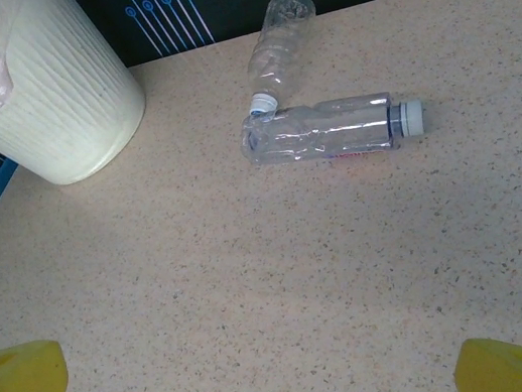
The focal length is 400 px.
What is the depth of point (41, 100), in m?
0.487
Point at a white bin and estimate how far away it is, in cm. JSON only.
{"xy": [74, 109], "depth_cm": 52.0}
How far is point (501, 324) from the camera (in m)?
0.279
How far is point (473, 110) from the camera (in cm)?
37.5
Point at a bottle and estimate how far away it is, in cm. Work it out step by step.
Location: (273, 68)
Endpoints: (255, 47), (295, 58)
Apparent span = √((295 − 255)² + (58 − 47)²) = 41 px
Real span ≈ 5.0 cm
Depth = focal length × real span ÷ apparent span = 400 × 5.0 ÷ 41 = 48.8 cm
